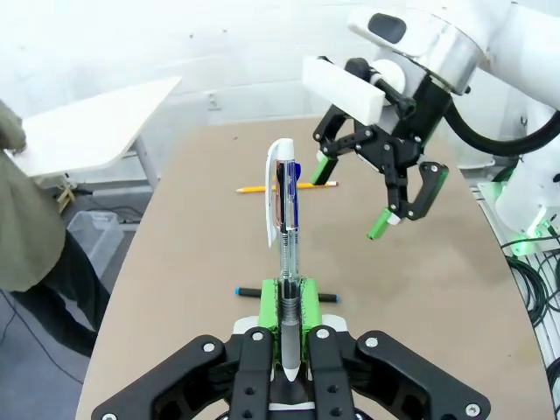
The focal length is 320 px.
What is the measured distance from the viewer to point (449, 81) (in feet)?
0.75

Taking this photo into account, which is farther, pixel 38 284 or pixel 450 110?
pixel 38 284

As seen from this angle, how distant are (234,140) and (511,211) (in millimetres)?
642

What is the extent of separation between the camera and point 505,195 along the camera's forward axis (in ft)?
1.93

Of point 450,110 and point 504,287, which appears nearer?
point 450,110

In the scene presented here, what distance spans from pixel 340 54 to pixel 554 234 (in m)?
1.29

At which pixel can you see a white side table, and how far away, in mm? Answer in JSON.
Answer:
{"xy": [88, 131], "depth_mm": 882}

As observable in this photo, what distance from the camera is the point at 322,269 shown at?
0.42 metres

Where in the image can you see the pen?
(282, 220)

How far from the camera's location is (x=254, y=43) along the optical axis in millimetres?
1422

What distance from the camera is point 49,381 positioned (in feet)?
3.54

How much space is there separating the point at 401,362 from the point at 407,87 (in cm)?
22.1

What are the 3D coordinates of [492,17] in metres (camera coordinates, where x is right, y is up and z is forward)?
(0.193, 0.178, 0.199)

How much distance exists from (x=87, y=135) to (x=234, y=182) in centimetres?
63.7

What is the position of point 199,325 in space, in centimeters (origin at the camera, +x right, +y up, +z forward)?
(-10.3, -14.2, 38.0)

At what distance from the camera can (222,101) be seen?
1.66 meters

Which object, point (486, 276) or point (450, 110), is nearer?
point (450, 110)

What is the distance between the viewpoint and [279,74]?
1.54 meters

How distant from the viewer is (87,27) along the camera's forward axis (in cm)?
130.5
